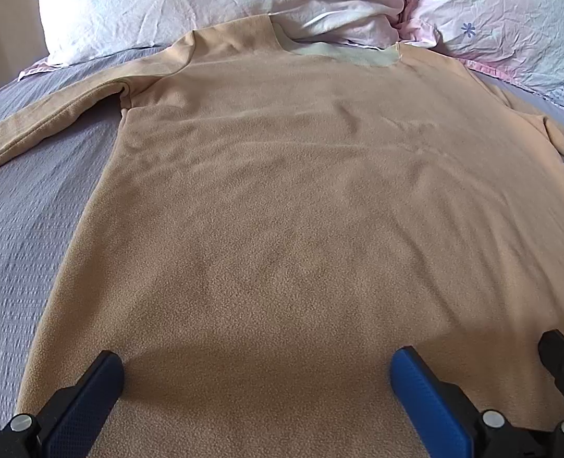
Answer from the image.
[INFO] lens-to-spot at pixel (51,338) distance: 9.7 cm.
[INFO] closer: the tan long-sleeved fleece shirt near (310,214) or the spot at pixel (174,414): The spot at pixel (174,414).
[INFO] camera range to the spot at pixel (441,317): 12.4 cm.
